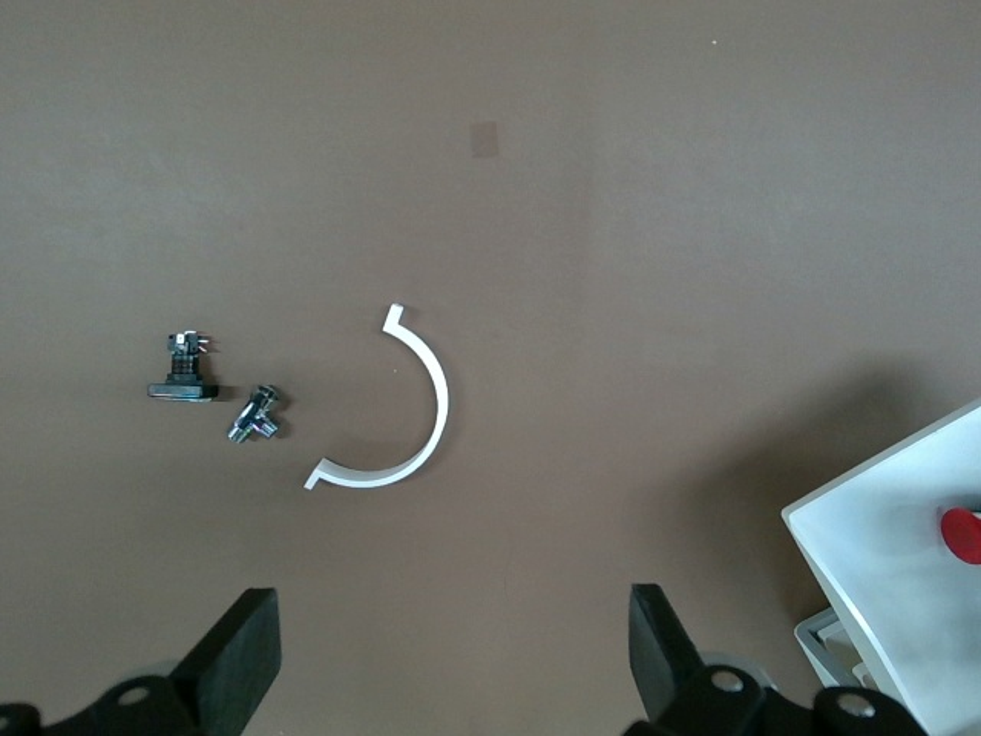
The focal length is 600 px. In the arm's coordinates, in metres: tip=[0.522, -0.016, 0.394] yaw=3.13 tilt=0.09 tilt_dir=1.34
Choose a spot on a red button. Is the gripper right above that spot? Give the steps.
Red button: at (958, 525)
Where the gripper would land: (492, 365)
Offset right in the image ≈ 0.321 m
Offset up in the image ≈ -0.087 m
Image right, in the arm's axes = (cos(yaw), sin(yaw)) = (cos(3.13), sin(3.13)) = (-1.000, 0.012)
Image up, in the arm's axes = (-sin(yaw), cos(yaw)) = (-0.012, -1.000)
Move = offset right · image right + offset up · image up = 0.321 · (-1.000, 0.012) + (-0.087) · (-0.012, -1.000) = (-0.320, 0.091) m
New position = tip + move = (0.522, -0.016) + (-0.320, 0.091) = (0.202, 0.075) m
Distance to move = √((-0.320)² + 0.091²) = 0.333 m
Lined up (within 0.02 m)? 0.333 ≥ 0.02, so no
